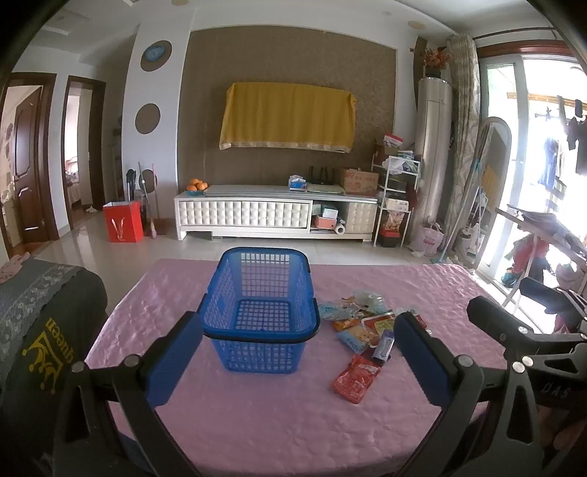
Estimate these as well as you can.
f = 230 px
**Question:** Is the pink tablecloth located at [257, 411] less than 0.61 meters away from where the picture was taken?
A) Yes
B) No
**Answer:** A

**Question:** Is the point at [254, 174] less than 5 meters away from where the picture was taken?
A) Yes
B) No
**Answer:** A

**Question:** Is the empty blue plastic basket located at [261, 311] less than 0.37 meters away from where the picture was taken?
A) No
B) Yes
**Answer:** A

**Question:** Is the red bag located at [123, 222] less than 0.9 meters away from where the picture was taken?
A) No
B) Yes
**Answer:** A

**Question:** Is the red packet located at [355, 378] less than 0.8 meters away from where the picture was taken?
A) No
B) Yes
**Answer:** B

**Question:** Is the white TV cabinet located at [275, 215] less than 0.7 meters away from where the picture was taken?
A) Yes
B) No
**Answer:** B

